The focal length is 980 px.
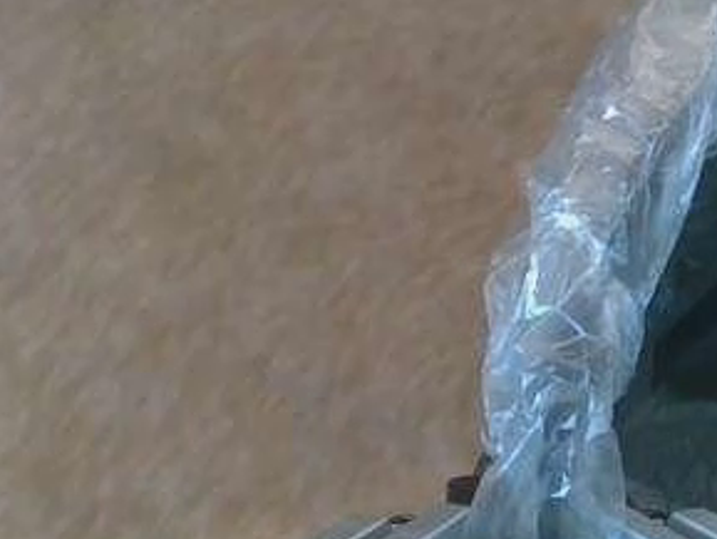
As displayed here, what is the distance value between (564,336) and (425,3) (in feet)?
1.656

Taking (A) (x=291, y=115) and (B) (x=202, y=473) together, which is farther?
(A) (x=291, y=115)

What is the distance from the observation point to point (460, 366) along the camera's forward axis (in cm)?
52.0

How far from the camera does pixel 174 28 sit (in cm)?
60.5

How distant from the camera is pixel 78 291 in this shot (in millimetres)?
531

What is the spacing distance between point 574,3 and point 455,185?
163 millimetres

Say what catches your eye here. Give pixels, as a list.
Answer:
- clear crinkled liner (651, 229)

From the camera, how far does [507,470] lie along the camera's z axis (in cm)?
15.2

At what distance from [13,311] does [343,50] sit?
24.3 cm

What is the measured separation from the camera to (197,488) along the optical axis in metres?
0.489

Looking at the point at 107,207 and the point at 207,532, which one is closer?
the point at 207,532

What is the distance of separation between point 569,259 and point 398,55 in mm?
472

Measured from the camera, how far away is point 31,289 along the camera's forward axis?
53.0cm

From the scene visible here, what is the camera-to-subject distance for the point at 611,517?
0.483 feet

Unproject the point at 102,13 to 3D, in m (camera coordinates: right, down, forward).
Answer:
(-0.153, -0.155, 0.608)

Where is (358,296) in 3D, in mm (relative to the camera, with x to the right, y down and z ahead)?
(1, 15, 535)

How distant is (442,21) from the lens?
618mm

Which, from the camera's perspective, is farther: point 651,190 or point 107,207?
point 107,207
